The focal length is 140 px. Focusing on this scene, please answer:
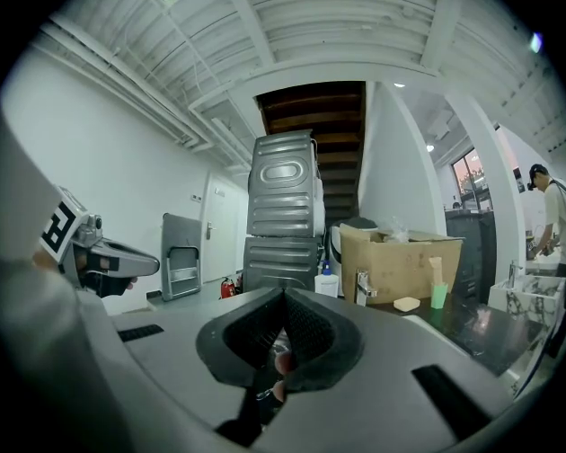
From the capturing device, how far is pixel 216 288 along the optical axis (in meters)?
2.003

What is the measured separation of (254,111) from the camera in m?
1.361

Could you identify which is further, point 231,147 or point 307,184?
point 231,147

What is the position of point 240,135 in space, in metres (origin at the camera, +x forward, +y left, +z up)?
(1.989, 0.734, 1.559)

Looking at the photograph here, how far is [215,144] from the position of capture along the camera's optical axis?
1800 mm

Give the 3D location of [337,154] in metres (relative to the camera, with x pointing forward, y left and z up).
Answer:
(1.726, -0.785, 1.038)

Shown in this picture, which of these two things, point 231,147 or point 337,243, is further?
point 231,147

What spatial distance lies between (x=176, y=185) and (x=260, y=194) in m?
1.667

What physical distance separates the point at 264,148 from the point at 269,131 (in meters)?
0.841

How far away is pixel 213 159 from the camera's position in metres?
2.354

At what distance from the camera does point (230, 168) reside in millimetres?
2648

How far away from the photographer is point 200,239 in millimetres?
1932

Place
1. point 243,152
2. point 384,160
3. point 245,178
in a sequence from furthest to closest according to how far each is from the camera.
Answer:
point 245,178
point 243,152
point 384,160

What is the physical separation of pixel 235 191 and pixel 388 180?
9.772 feet

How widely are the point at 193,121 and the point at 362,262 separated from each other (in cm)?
240.5

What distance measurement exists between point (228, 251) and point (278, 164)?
7.979ft

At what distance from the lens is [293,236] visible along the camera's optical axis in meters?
0.864

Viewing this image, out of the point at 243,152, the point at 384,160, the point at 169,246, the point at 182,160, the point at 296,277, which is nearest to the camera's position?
the point at 296,277

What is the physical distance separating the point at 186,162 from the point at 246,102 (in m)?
1.355

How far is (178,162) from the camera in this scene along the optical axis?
1.665 m

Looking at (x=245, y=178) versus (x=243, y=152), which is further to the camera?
(x=245, y=178)

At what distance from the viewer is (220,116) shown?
60.42 inches

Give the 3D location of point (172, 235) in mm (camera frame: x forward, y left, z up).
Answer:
(1472, 1423, -122)
